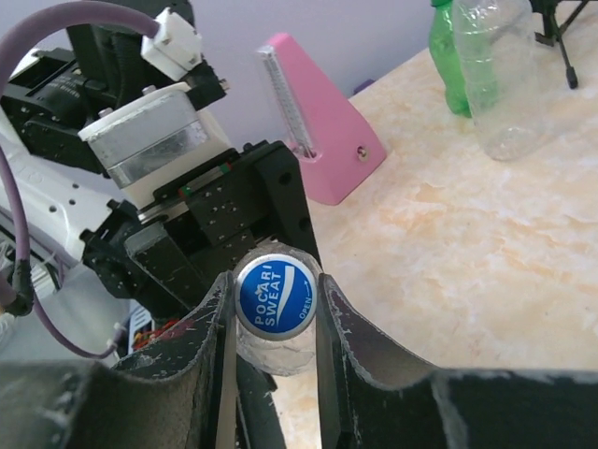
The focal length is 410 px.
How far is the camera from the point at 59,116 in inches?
10.17

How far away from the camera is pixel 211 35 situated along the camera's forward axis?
0.659 metres

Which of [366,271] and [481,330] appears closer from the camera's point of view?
[481,330]

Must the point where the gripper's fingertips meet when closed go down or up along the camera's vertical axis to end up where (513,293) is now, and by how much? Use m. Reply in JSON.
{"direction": "down", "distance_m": 0.034}

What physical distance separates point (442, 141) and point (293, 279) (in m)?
0.432

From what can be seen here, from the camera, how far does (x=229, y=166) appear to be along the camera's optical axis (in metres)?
0.210

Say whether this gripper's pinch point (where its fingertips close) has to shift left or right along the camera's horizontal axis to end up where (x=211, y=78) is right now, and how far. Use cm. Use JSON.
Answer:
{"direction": "left", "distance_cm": 3.0}

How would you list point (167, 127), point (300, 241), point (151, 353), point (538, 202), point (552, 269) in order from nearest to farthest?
point (151, 353)
point (167, 127)
point (300, 241)
point (552, 269)
point (538, 202)

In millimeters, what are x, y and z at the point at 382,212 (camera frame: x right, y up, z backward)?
(96, 13, -468)

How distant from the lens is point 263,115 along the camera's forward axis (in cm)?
75.1

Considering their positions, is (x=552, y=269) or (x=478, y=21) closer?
(x=552, y=269)

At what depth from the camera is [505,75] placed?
0.369 m

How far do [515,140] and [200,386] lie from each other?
440 millimetres

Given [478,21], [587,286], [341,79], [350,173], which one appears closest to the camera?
[587,286]

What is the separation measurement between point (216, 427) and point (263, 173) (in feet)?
0.481

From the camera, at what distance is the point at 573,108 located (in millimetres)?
437

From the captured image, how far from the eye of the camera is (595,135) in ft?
1.305

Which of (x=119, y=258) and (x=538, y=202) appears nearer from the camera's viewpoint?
(x=538, y=202)

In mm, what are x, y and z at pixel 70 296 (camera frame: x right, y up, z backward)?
(-397, -126, -691)

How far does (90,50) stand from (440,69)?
1.303 ft

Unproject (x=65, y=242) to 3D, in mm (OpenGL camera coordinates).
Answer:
(-242, -19, -412)

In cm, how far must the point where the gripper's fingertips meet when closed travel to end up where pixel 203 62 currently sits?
9.6

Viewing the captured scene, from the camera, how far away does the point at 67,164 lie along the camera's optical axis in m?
0.289

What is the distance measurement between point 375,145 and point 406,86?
0.186m

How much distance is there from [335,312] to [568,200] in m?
0.347

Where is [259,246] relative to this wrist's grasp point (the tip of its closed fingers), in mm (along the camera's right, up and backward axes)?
(-19, 8, -106)

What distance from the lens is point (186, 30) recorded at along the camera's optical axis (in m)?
0.162
